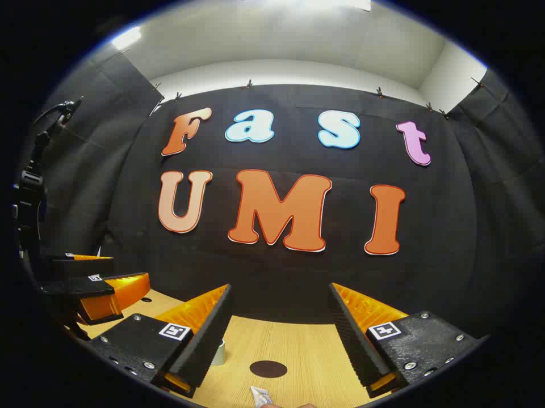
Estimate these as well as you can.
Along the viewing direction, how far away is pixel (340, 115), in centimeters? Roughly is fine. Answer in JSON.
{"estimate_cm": 70}
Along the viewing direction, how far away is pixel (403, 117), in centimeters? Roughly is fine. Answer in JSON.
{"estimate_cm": 65}
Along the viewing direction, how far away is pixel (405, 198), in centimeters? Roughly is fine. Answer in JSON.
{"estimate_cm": 57}
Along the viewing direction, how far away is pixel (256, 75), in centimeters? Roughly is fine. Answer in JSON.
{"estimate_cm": 89}
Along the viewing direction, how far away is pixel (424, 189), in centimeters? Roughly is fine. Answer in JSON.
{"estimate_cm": 56}
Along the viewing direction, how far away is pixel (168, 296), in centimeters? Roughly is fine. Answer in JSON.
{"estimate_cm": 65}
